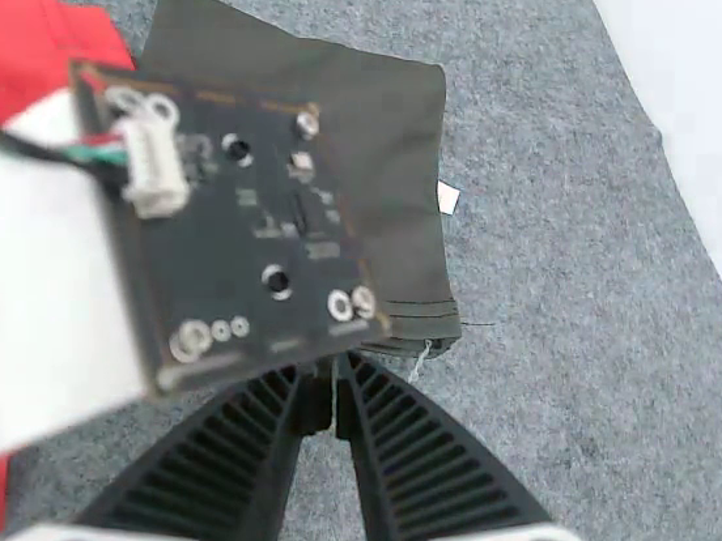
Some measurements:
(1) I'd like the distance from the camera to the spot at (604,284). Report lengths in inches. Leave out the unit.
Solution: 15
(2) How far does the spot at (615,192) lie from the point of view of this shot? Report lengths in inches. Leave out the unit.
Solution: 16
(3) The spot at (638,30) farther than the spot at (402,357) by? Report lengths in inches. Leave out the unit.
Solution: 7
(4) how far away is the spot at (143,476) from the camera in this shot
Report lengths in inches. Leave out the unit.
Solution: 3
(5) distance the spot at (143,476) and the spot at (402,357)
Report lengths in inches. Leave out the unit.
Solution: 8
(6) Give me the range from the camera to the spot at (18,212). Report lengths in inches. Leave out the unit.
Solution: 3
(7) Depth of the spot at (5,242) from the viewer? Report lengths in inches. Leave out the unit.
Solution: 3
